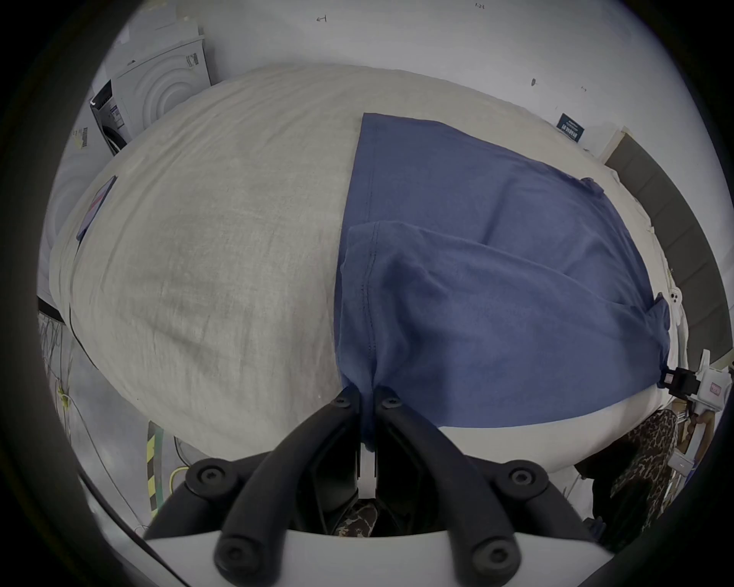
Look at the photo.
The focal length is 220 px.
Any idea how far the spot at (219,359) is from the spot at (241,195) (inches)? 5.7 inches.
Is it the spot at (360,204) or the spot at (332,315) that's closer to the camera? The spot at (332,315).
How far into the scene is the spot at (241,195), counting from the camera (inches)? 6.4 inches.
